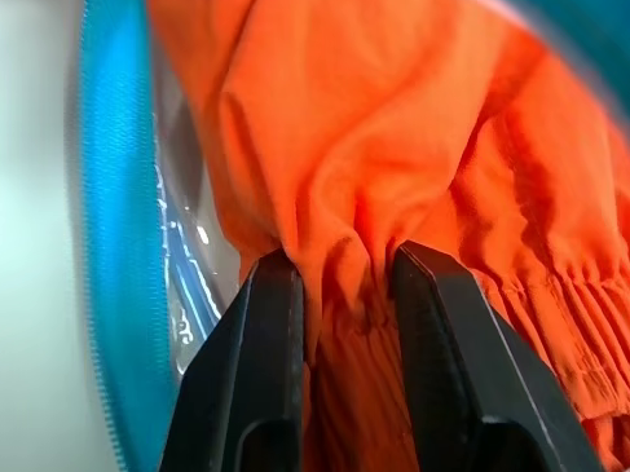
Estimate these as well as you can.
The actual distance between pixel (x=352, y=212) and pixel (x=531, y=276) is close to 3.8 cm.
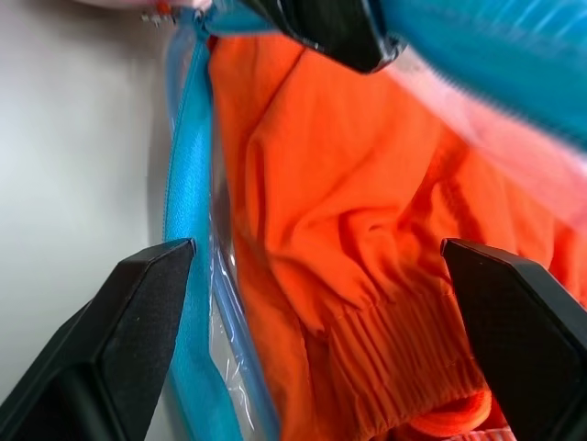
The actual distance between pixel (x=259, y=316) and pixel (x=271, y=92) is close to 6.3 cm.
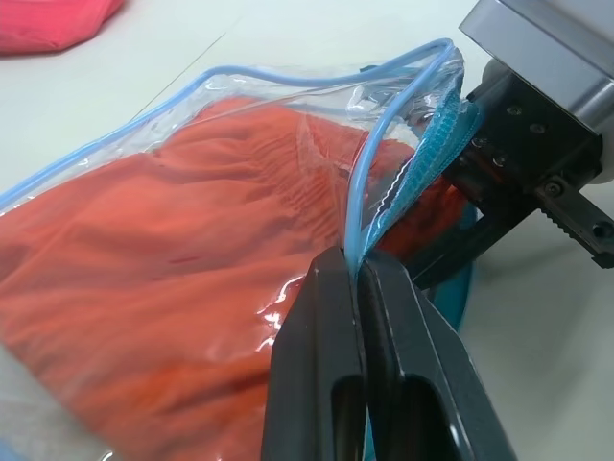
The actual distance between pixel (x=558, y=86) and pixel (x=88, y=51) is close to 46.1 cm.
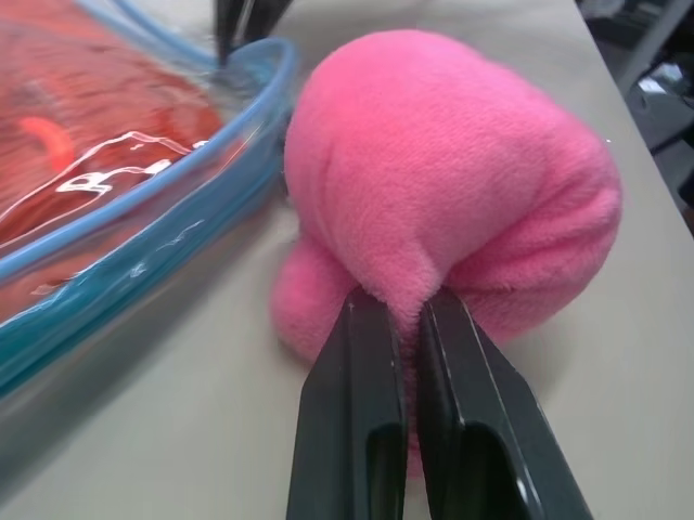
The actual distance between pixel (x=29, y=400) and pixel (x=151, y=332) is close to 3.1 cm.
